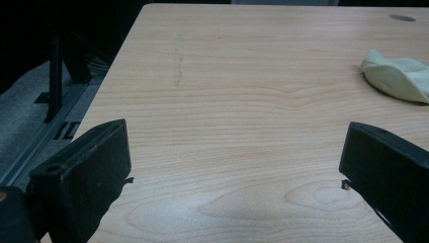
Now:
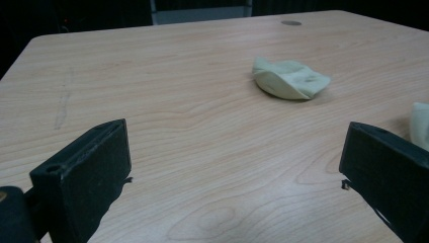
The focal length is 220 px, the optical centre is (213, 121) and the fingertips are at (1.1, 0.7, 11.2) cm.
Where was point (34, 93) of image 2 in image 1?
[153, 52]
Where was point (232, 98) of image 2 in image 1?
[337, 88]
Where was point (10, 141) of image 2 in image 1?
[142, 88]
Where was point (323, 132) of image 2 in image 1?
out of view
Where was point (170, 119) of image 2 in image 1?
[277, 96]
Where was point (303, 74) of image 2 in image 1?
[425, 75]
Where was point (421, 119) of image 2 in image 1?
out of view
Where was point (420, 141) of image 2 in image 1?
out of view
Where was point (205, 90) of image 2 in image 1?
[309, 75]
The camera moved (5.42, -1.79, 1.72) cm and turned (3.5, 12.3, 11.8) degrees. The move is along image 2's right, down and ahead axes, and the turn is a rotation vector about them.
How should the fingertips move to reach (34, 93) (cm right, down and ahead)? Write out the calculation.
Match in image 1: (153, 52)
Lens distortion: small
Without the rotation = (153, 52) rotated by (-3.5, -12.3, -11.8) degrees = (87, 80)
Disparity in x = 87 - 34 = 53 px
Pixels from centre = 87 - 213 = -126 px
Depth = (focal length * move right - pixels from centre * move ahead) / disparity = (220 * 5.42 - (-126) * 1.72) / 53 = (1192.4 - (-216.72)) / 53 = 1409.12 / 53 = 26.6 cm
Right of the camera ≈ -21.9 cm
Down from the camera ≈ -3.4 cm
From the fingertips = (right, down, depth) - fingertips = (-21.9, -3.4, 26.6) - (1.1, 0.7, 11.2) = (-23.0, -4.1, 15.4) cm
Would closing now pinch that exact spot? no
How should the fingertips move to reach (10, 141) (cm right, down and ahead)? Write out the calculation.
Match in image 1: (142, 88)
Lens distortion: small
Without the rotation = (142, 88) rotated by (-3.5, -12.3, -11.8) degrees = (81, 121)
Disparity in x = 81 - 10 = 71 px
Pixels from centre = 81 - 213 = -132 px
Depth = (focal length * move right - pixels from centre * move ahead) / disparity = (220 * 5.42 - (-132) * 1.72) / 71 = (1192.4 - (-227.04)) / 71 = 1419.44 / 71 = 20.0 cm
Right of the camera ≈ -18.7 cm
Down from the camera ≈ 1.8 cm
From the fingertips = (right, down, depth) - fingertips = (-18.7, 1.8, 20.0) - (1.1, 0.7, 11.2) = (-19.8, 1.1, 8.8) cm
Would closing now pinch that exact spot? no
